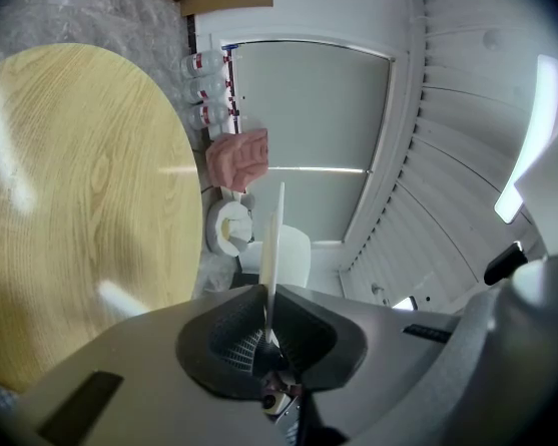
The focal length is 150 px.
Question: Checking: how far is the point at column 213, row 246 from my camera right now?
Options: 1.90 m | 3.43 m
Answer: 1.90 m

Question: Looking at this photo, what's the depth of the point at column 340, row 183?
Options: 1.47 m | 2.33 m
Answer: 2.33 m

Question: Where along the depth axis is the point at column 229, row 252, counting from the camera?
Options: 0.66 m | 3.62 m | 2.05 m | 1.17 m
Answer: 2.05 m

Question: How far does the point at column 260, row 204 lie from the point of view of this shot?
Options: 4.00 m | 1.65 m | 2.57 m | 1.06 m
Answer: 2.57 m

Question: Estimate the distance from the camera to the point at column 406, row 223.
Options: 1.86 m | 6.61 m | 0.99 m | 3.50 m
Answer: 1.86 m

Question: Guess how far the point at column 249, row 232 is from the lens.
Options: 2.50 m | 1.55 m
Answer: 2.50 m

